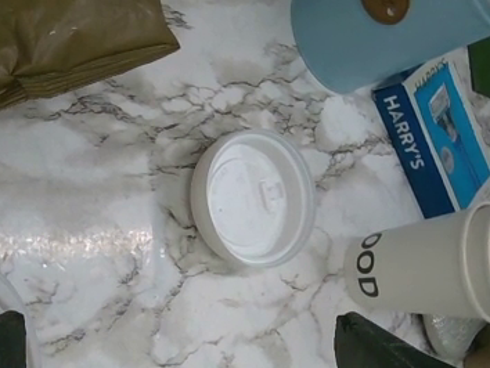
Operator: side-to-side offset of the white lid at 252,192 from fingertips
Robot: 0.040 metres right
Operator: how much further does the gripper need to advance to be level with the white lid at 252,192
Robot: about 0.187 metres
